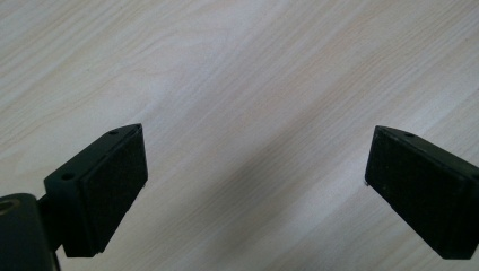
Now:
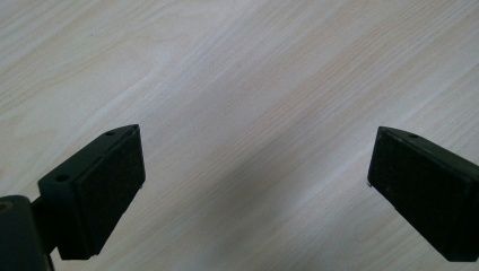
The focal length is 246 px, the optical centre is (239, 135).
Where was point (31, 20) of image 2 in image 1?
[29, 58]
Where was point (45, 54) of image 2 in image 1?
[44, 91]
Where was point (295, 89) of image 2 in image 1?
[292, 119]
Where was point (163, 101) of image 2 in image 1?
[160, 134]
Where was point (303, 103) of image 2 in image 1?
[300, 133]
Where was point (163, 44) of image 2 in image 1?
[158, 77]
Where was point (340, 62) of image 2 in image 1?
[337, 90]
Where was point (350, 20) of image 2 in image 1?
[346, 47]
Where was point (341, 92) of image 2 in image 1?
[339, 120]
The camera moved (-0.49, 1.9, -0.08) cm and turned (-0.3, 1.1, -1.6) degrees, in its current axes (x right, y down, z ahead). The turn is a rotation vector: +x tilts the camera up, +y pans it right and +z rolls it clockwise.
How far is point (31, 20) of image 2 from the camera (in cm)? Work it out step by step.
Same point in image 1: (29, 58)
Lens distortion: small
Without the rotation = (29, 58) rotated by (0.3, -1.1, 1.6) degrees = (23, 49)
Shift in y = 49 - 20 = 29 px
Pixels from centre = 49 - 135 = -86 px
Depth = (focal length * move down - pixels from centre * move ahead) / shift = (246 * 1.9 - (-86) * (-0.08)) / 29 = (467.4 - 6.88) / 29 = 460.52 / 29 = 15.9 cm
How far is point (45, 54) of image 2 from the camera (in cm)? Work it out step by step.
Same point in image 1: (44, 91)
Lens distortion: small
Without the rotation = (44, 91) rotated by (0.3, -1.1, 1.6) degrees = (37, 83)
Shift in y = 83 - 54 = 29 px
Pixels from centre = 83 - 135 = -52 px
Depth = (focal length * move down - pixels from centre * move ahead) / shift = (246 * 1.9 - (-52) * (-0.08)) / 29 = (467.4 - 4.16) / 29 = 463.24 / 29 = 16.0 cm
